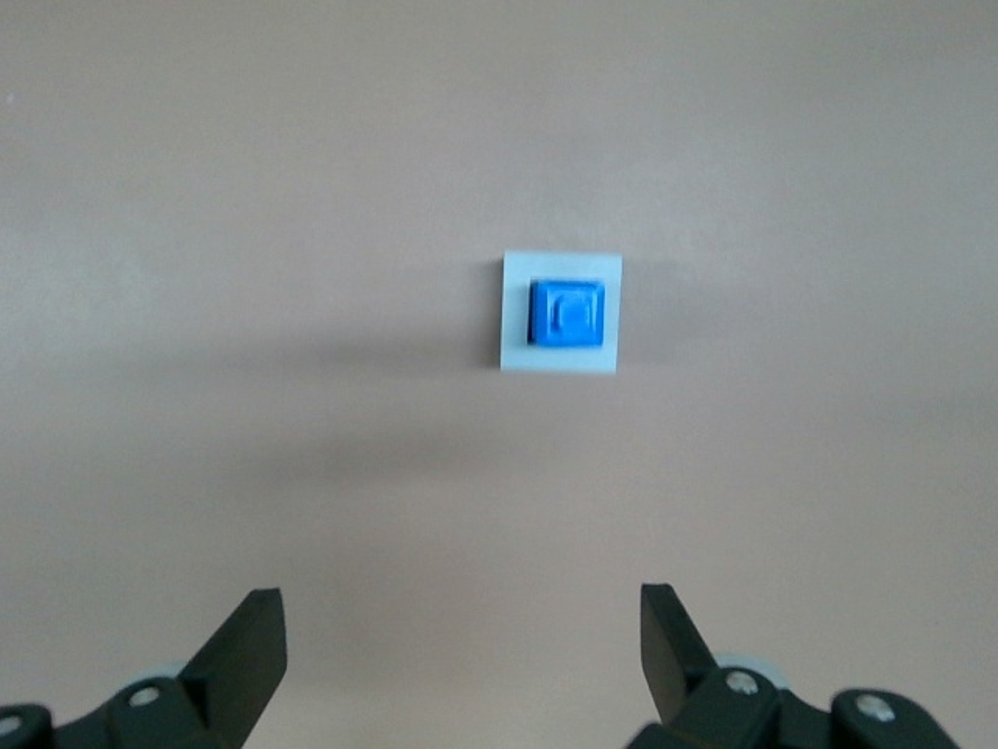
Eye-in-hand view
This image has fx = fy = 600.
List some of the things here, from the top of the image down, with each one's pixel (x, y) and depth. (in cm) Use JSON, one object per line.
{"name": "light blue square block", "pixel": [520, 267], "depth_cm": 46.3}
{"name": "blue plastic cube", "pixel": [563, 314], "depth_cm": 42.5}

